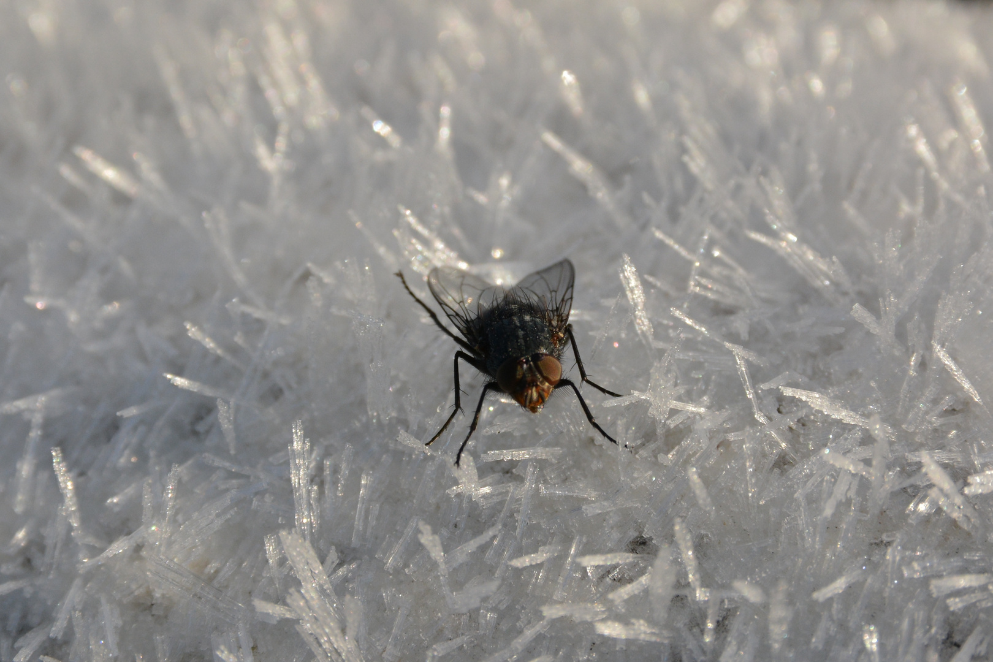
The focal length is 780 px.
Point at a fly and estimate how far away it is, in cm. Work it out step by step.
Position in the image: (509, 336)
Opposite edges: (434, 268), (615, 439)
Size in the image = sqrt((615 - 434)**2 + (439 - 268)**2) = 249 px
True size ~ 1.4 cm
Depth = focal length * true size / size in the image = 780 * 1.4 / 249 = 4.4 cm
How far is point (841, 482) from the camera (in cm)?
3.5
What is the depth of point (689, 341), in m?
0.04
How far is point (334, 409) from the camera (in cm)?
4.3
